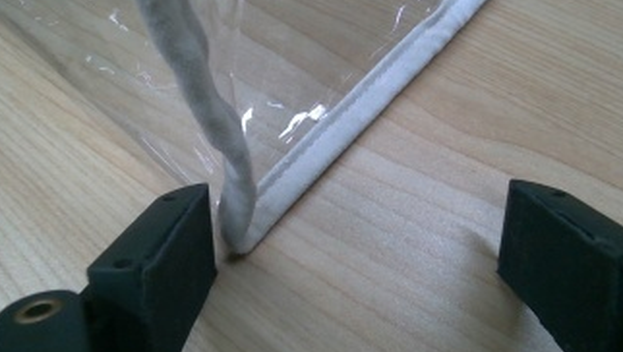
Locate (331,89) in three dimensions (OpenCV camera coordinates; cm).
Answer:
(0.6, -2.7, 13.2)

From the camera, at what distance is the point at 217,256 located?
0.105 m

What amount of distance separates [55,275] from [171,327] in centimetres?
5.2

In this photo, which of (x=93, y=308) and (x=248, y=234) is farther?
(x=248, y=234)

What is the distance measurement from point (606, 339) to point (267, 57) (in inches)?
4.57

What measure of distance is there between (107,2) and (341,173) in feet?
0.358

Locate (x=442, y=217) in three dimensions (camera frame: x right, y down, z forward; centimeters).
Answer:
(3.4, 1.1, 11.0)

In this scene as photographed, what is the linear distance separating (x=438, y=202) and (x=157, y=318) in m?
0.076

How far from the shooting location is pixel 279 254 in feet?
0.345

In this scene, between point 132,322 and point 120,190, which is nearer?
point 132,322

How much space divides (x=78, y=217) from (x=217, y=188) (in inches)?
1.46

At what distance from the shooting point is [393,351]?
0.093 metres

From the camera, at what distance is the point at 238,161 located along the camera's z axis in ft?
0.325

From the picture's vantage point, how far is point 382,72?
5.26 inches

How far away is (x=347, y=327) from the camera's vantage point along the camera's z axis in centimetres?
9.6

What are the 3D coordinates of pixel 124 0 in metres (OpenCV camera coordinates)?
(-0.068, -0.064, 0.153)

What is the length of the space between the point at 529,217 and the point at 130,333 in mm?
73

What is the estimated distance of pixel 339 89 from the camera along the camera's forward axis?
0.132m

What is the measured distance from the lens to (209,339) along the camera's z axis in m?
0.095

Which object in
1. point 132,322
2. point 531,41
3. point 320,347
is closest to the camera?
point 132,322

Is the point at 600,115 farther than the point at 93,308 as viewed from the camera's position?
Yes

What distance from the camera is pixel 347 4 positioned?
15.1cm

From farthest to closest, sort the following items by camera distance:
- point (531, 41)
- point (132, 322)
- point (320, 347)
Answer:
1. point (531, 41)
2. point (320, 347)
3. point (132, 322)
